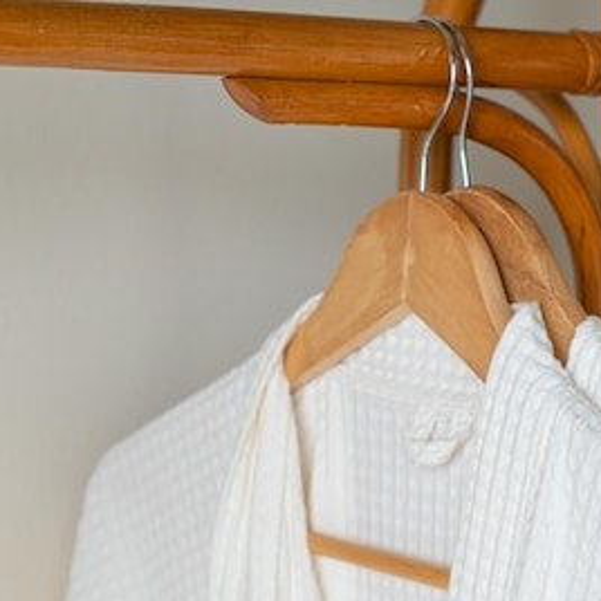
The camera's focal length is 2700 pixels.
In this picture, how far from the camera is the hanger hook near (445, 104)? 149.5 cm
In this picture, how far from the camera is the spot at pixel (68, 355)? 182.2 cm
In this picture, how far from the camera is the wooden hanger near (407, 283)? 145.7 cm
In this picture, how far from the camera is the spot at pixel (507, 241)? 140.1 cm
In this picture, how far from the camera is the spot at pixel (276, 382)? 155.4 cm
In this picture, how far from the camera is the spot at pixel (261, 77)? 146.2 cm
